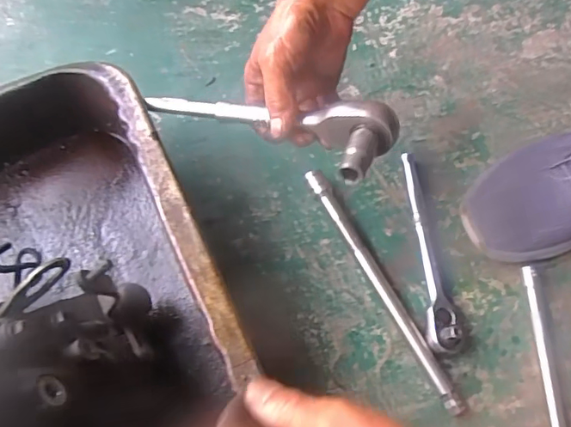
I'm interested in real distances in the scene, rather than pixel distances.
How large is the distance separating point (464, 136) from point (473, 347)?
216mm

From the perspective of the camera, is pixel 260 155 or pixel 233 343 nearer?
pixel 233 343

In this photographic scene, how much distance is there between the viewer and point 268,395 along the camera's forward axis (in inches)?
10.42

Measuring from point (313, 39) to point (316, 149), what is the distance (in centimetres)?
13.9

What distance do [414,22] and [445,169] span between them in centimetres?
19.2

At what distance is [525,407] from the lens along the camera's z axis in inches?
16.72

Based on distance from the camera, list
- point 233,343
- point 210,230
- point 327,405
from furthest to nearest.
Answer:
point 210,230, point 233,343, point 327,405

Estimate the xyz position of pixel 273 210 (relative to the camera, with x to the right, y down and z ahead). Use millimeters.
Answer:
(-12, -3, 509)

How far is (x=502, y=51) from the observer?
56.9 centimetres

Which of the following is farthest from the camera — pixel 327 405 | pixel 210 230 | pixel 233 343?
pixel 210 230

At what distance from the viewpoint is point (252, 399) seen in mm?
268

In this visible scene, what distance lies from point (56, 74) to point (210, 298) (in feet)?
0.847

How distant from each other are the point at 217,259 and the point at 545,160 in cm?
31.6

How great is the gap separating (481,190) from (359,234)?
0.390 ft

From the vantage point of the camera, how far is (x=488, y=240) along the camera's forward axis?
0.454m

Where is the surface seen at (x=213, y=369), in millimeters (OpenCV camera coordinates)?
(-62, 134, 442)

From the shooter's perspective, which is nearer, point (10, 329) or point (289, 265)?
point (10, 329)

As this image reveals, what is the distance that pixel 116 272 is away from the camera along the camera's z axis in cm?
48.9

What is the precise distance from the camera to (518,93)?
0.547 meters

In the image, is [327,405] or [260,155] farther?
[260,155]

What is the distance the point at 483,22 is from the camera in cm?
58.5

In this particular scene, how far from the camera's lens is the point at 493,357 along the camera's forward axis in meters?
0.445

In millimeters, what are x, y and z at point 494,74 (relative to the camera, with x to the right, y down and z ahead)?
(229, -152, 556)
